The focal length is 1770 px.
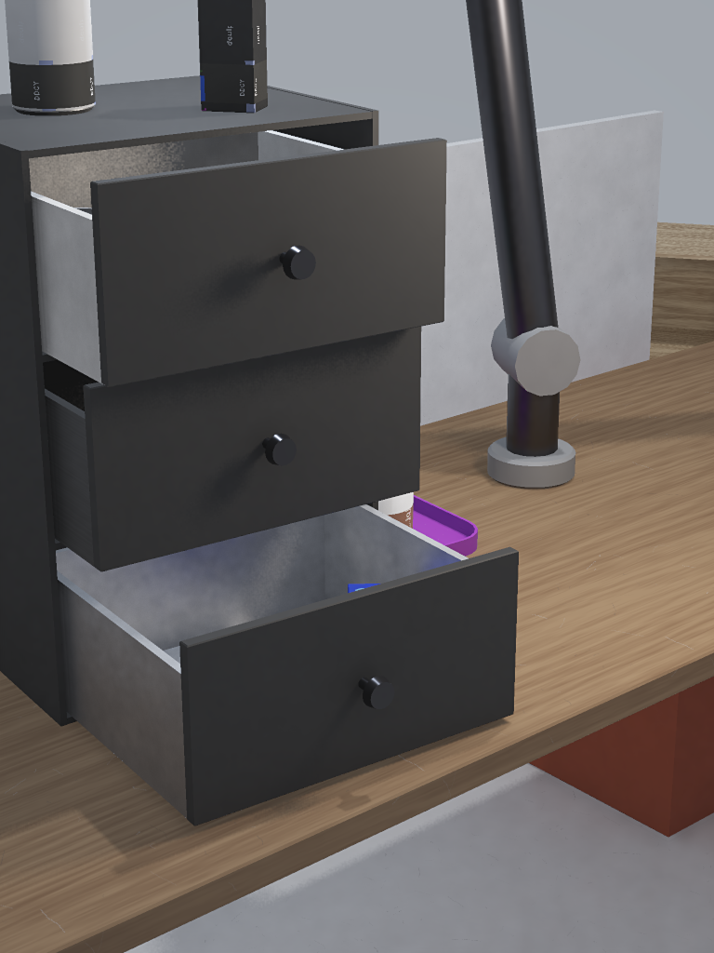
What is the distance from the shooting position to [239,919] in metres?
2.699

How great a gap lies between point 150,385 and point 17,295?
13.9 centimetres

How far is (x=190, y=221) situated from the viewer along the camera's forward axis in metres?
1.375

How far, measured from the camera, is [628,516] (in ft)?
6.707

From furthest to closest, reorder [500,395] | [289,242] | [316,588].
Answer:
1. [500,395]
2. [316,588]
3. [289,242]

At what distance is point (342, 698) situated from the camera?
1.460 m

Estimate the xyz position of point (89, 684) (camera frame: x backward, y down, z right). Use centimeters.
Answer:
(-153.5, 18.0, -23.2)

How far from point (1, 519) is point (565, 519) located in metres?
0.712

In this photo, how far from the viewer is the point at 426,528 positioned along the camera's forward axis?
6.583 ft

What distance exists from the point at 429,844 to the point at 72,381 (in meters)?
1.413

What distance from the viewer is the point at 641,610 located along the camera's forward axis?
1.807m

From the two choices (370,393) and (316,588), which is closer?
(370,393)

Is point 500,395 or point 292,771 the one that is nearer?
point 292,771

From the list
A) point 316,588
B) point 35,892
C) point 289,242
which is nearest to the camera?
point 35,892

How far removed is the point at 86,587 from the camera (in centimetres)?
163.2

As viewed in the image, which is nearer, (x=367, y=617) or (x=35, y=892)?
(x=35, y=892)

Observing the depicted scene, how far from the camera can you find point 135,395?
4.696 feet

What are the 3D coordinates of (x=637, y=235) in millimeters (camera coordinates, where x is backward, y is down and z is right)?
(-3010, -409, 477)

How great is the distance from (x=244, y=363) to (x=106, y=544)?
0.189 metres

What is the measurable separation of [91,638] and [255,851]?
0.806 feet

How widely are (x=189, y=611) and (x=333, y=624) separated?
12.21 inches

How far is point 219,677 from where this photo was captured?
4.529 ft

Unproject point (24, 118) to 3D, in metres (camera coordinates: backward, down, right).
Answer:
(-1.550, -0.313, -0.291)
